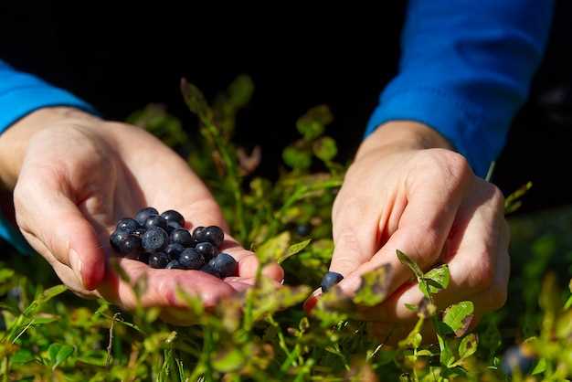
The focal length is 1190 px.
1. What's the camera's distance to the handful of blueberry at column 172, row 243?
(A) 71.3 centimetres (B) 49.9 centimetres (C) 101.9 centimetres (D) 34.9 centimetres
(B) 49.9 centimetres
